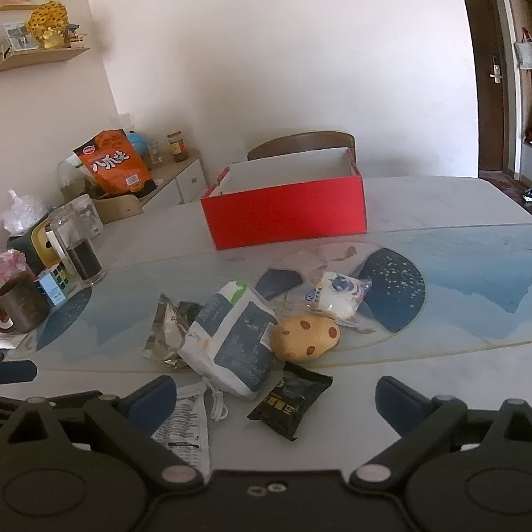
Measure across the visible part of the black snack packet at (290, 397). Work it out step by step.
Actual size: about 6.6 cm
Endpoints: (271, 428), (308, 370)
Apparent size = sqrt((308 - 271)^2 + (428 - 370)^2) = 69 px
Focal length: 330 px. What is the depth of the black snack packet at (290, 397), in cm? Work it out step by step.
Depth = focal length * actual size / apparent size = 330 * 6.6 / 69 = 31.6 cm
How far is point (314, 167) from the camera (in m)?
0.677
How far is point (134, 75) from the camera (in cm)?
111.8
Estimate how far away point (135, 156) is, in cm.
84.8
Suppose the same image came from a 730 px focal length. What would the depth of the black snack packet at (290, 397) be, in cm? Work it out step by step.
Depth = focal length * actual size / apparent size = 730 * 6.6 / 69 = 69.8 cm
